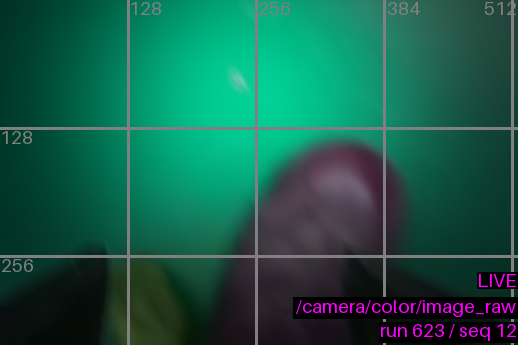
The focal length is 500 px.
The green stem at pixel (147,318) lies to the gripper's left.
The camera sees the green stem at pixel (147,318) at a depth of 16 cm.
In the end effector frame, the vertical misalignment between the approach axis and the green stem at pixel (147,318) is 4 cm down.
